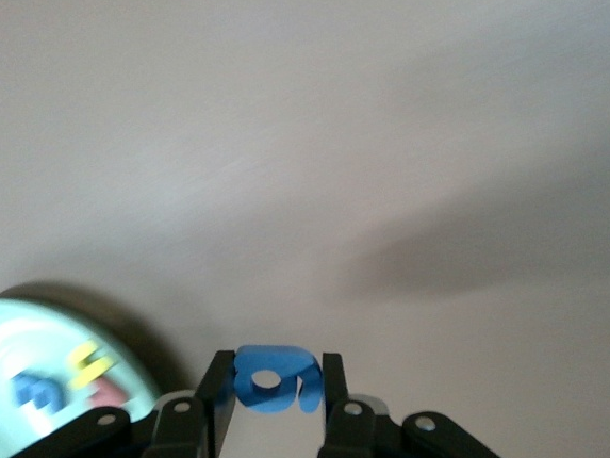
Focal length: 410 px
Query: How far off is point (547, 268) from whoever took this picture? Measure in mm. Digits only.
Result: 211
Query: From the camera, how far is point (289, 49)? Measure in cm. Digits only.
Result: 20.7
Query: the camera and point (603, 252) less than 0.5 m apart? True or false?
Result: True.
